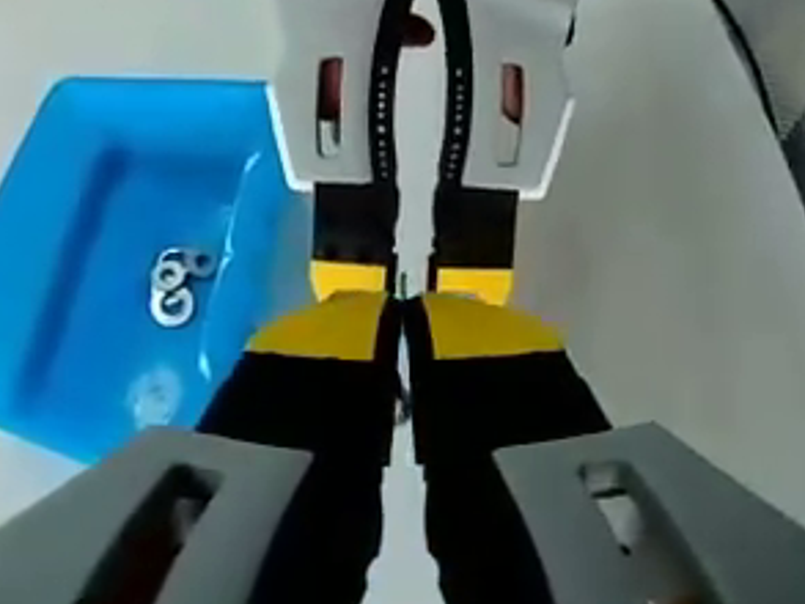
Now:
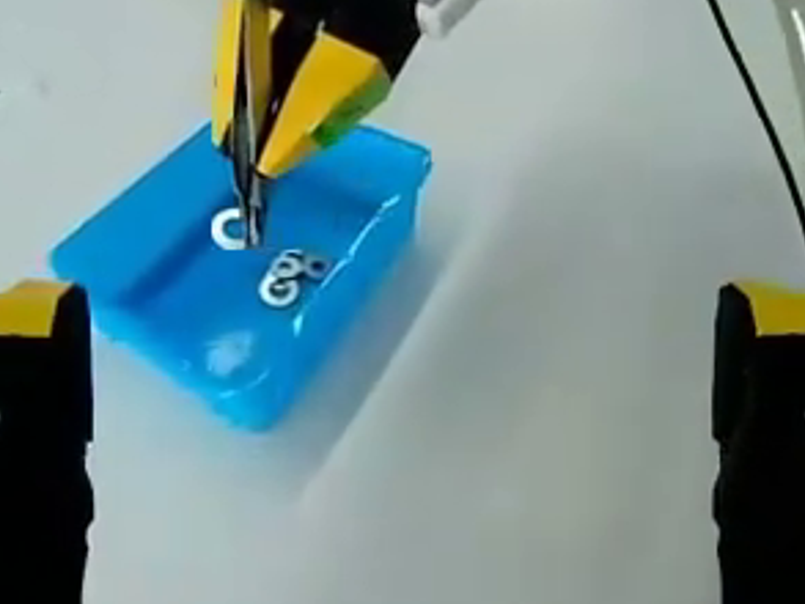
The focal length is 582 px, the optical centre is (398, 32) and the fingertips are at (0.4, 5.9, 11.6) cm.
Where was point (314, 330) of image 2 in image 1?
[221, 337]
